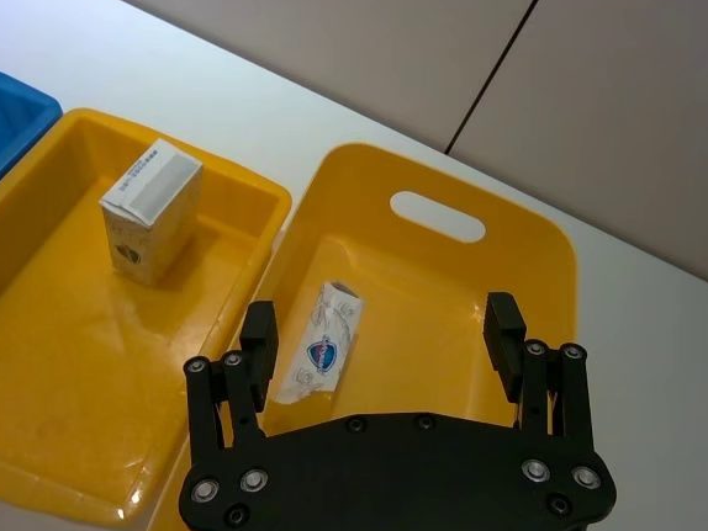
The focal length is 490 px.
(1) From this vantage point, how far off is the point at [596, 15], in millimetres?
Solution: The point at [596, 15] lies at roughly 346 millimetres from the camera.
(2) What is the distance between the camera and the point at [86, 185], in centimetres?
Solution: The camera sees the point at [86, 185] at a depth of 39.1 centimetres.
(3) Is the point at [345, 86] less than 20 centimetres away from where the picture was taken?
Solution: No.
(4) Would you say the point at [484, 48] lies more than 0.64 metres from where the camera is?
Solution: No.
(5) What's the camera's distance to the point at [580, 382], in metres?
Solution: The point at [580, 382] has a depth from the camera of 0.144 metres.
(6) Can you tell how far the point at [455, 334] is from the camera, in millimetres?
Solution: The point at [455, 334] sits 422 millimetres from the camera.
